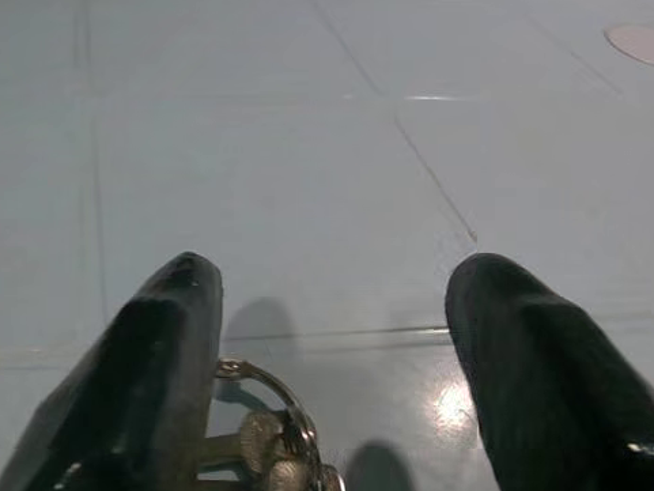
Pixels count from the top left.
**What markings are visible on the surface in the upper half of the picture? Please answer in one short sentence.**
The surface is marked with thin, straight lines.

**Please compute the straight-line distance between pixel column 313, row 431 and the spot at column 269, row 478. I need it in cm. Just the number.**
1.5

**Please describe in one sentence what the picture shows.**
The picture shows two gripper fingers above a pale, glossy surface, with a metal ring and attached metallic pieces partly visible beside the left finger.

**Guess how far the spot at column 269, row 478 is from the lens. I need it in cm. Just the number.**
10.7

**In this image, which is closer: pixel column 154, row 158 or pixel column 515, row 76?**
pixel column 154, row 158

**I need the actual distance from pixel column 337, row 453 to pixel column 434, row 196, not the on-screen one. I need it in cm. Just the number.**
9.4

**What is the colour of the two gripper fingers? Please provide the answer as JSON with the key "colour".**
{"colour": "black"}

